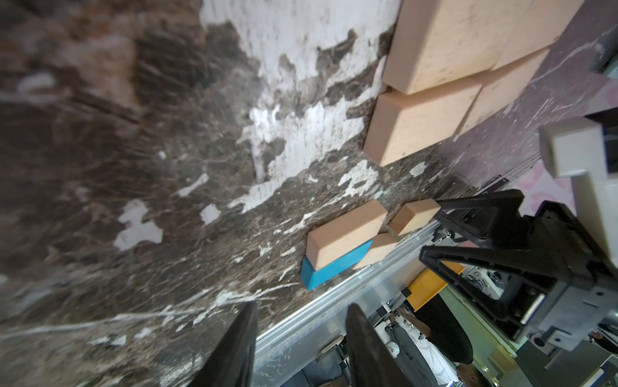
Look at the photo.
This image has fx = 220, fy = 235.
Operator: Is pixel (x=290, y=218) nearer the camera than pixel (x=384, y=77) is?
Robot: No
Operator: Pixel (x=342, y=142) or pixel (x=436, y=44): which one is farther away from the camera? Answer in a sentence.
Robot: It would be pixel (x=342, y=142).
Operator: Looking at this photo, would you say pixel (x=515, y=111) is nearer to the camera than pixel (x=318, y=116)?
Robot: No
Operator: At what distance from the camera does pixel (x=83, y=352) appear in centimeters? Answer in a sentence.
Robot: I'd estimate 10.1 centimeters.
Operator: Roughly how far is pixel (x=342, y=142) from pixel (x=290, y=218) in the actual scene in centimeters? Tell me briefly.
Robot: Roughly 4.7 centimeters.
